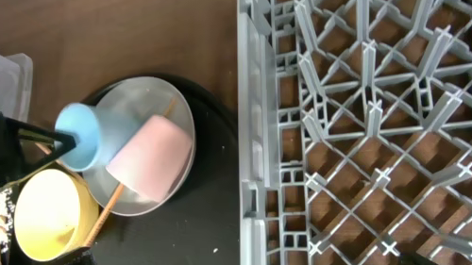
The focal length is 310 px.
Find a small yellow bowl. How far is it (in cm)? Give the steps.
Position in the image: (57, 206)
Edge pixels: (31, 258), (73, 178)
Span in the image = sqrt((73 - 31)^2 + (258 - 178)^2) = 90 px
Actual span ≈ 11.9 cm
Distance from the camera = focal length * actual span / span in the image = 310 * 11.9 / 90 = 41.0 cm
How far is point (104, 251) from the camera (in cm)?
42.0
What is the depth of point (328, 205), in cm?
32.4
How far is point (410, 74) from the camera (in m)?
0.306
